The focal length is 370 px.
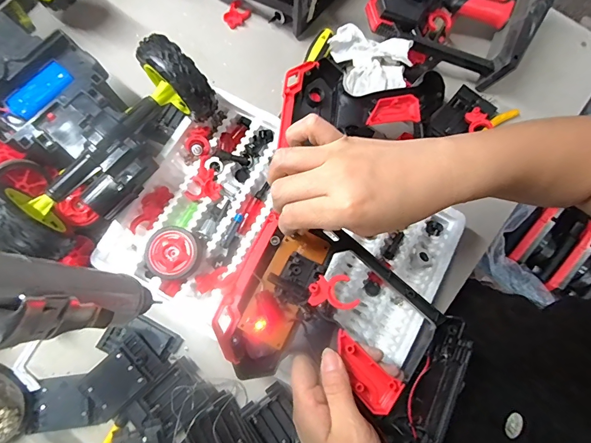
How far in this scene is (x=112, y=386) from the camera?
0.388 m

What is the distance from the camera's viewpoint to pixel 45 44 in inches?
15.96

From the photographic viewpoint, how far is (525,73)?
501mm

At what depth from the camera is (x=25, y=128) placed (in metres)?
0.379

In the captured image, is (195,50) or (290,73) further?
(195,50)

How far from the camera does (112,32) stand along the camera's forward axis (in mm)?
513

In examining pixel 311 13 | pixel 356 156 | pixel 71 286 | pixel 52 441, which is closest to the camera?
pixel 71 286

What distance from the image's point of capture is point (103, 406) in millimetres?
391

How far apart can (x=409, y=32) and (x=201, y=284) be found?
1.248 ft

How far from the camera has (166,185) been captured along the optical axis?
1.462ft

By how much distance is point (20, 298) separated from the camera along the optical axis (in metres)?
0.129

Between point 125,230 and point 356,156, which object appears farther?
point 125,230

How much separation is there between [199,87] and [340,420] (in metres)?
0.321

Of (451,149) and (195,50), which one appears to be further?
(195,50)

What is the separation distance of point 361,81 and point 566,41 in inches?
11.99

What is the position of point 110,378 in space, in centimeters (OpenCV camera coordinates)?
(-19.5, 16.5, 38.7)

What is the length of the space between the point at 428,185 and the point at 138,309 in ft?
0.689

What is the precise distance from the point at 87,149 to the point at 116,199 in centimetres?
5.5

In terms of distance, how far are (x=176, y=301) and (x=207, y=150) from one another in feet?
0.587

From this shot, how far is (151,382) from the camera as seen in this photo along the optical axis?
0.396 meters

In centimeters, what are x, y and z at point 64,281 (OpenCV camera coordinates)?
(-10.9, 2.8, 17.3)

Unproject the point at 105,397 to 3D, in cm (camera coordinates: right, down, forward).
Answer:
(-20.1, 18.7, 39.0)

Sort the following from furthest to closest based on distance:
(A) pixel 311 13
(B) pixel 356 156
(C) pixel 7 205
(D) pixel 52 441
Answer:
(A) pixel 311 13 > (D) pixel 52 441 > (C) pixel 7 205 > (B) pixel 356 156
